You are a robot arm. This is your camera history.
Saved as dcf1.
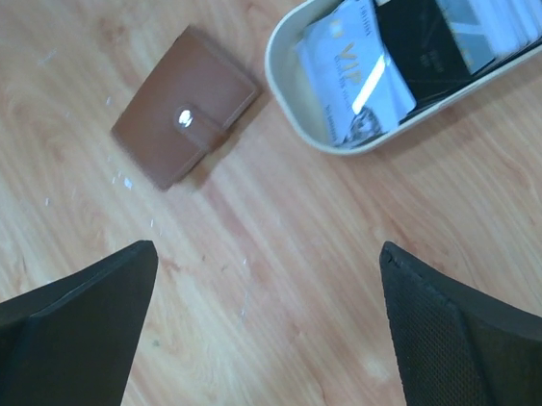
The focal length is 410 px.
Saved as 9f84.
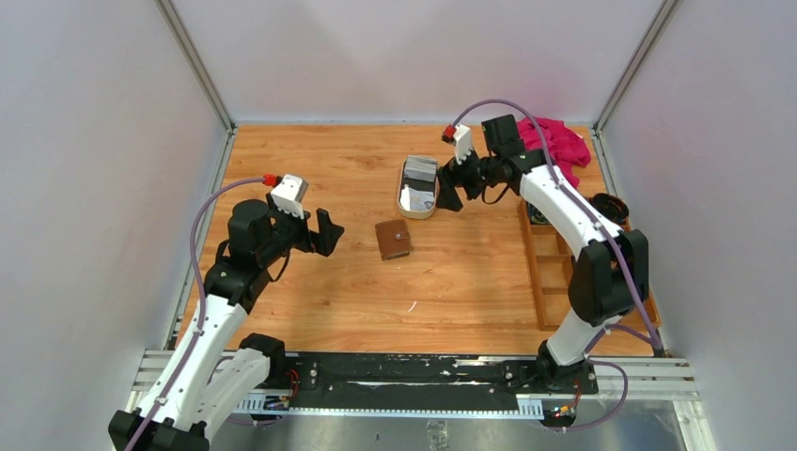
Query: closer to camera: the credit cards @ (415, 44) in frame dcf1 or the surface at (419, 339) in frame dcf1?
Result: The surface at (419, 339) in frame dcf1
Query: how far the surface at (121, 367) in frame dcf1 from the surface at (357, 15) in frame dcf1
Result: 0.240 m
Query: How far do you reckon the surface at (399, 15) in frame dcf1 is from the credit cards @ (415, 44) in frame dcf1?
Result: 0.021 m
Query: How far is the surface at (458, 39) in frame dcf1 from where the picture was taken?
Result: 0.249 m
